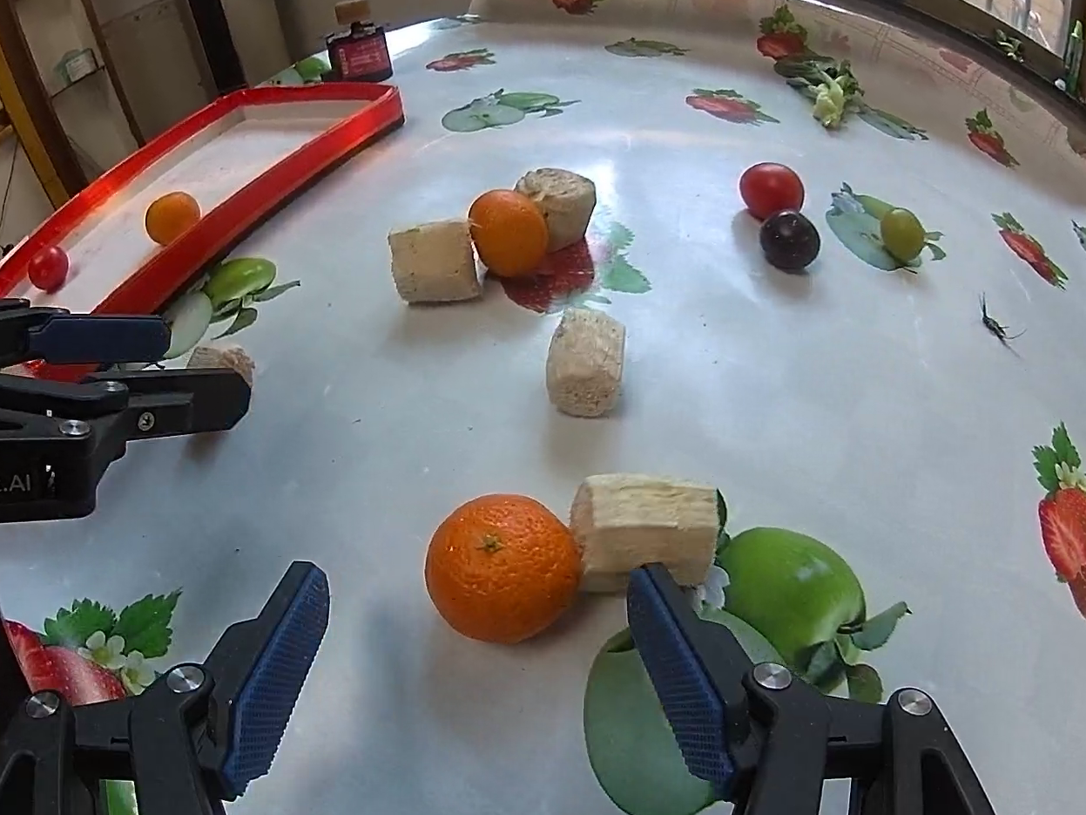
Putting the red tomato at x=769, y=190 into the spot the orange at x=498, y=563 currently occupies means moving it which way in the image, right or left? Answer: left
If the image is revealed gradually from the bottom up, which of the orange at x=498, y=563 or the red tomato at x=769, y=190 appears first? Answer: the orange
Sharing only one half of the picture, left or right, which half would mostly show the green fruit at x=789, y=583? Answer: right
